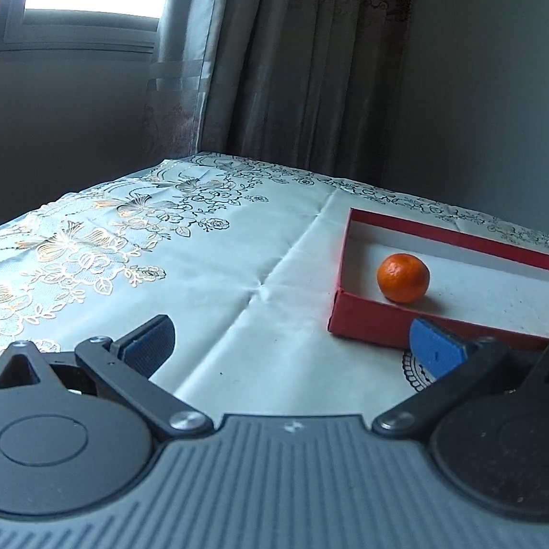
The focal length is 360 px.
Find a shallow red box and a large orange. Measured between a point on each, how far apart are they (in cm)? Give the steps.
Shallow red box: at (512, 294), depth ≈ 32.7 cm
Large orange: at (402, 274), depth ≈ 27.5 cm
Offset across the image ≈ 15.0 cm
Depth offset = 32.7 - 27.5 = 5.2 cm
Straight-line distance = √(offset across the image² + depth offset²) = √(15.0² + 5.2²) = 15.9 cm
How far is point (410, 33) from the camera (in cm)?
116.8
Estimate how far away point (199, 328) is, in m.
0.224
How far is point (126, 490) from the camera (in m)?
0.040
